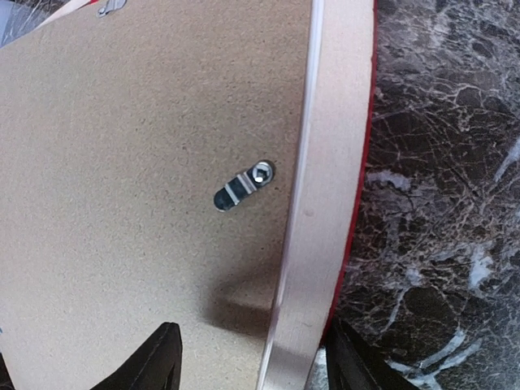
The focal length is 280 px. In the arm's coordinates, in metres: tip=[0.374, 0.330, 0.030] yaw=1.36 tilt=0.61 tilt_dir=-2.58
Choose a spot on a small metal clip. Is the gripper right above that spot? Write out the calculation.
Small metal clip: pixel (253, 179)
Spot straight below the gripper: (259, 330)
Error right in the picture ≈ -0.002 m
Error up in the picture ≈ 0.058 m
Picture right, in the arm's axes = (cos(yaw), sin(yaw)) = (cos(1.36), sin(1.36)) = (0.209, 0.978)
Picture up, in the arm's axes = (-sin(yaw), cos(yaw)) = (-0.978, 0.209)
Move = error right * picture right + error up * picture up = -0.002 * (0.209, 0.978) + 0.058 * (-0.978, 0.209) = (-0.057, 0.010) m
New position = tip + move = (0.374, 0.330) + (-0.057, 0.010) = (0.317, 0.340) m
Distance to move = sqrt((-0.057)^2 + 0.010^2) = 0.058 m
Lined up (within 0.02 m)? 0.058 >= 0.02, so no
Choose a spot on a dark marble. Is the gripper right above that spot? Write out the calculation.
Dark marble: pixel (431, 294)
Spot straight below the gripper: (259, 330)
Error right in the picture ≈ 0.062 m
Error up in the picture ≈ 0.017 m
Picture right, in the arm's axes = (cos(yaw), sin(yaw)) = (cos(1.36), sin(1.36)) = (0.209, 0.978)
Picture up, in the arm's axes = (-sin(yaw), cos(yaw)) = (-0.978, 0.209)
Move = error right * picture right + error up * picture up = 0.062 * (0.209, 0.978) + 0.017 * (-0.978, 0.209) = (-0.004, 0.064) m
New position = tip + move = (0.374, 0.330) + (-0.004, 0.064) = (0.370, 0.394) m
Distance to move = sqrt((-0.004)^2 + 0.064^2) = 0.064 m
Lined up (within 0.02 m)? 0.064 >= 0.02, so no
